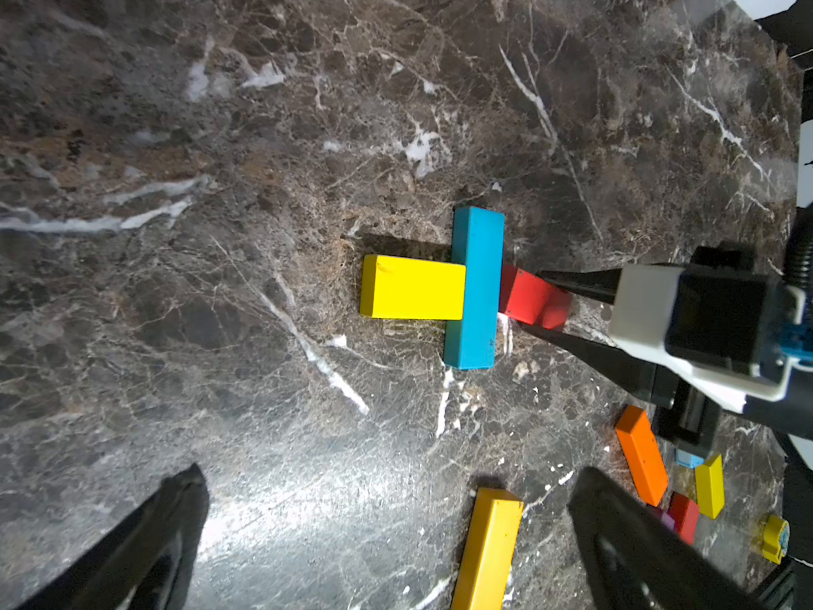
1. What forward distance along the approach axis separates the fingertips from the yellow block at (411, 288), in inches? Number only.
4.4
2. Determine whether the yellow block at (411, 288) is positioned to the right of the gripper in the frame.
yes
